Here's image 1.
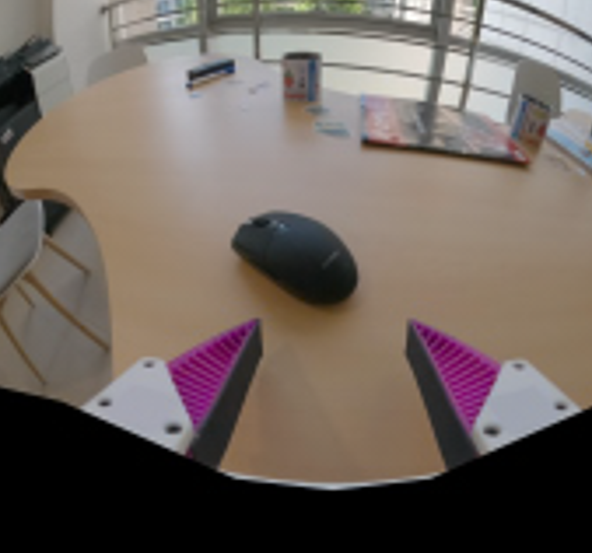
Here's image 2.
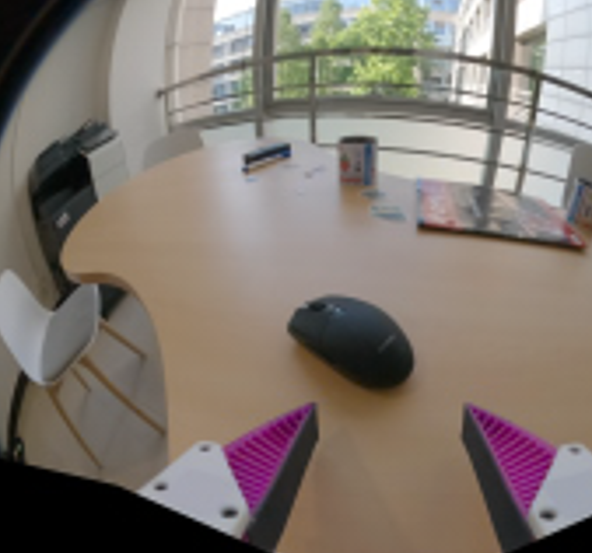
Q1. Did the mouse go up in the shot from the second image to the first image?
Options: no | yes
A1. yes

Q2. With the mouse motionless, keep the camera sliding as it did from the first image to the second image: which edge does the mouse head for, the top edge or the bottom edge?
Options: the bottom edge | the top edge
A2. the bottom edge

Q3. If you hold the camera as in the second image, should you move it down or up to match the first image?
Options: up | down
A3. down

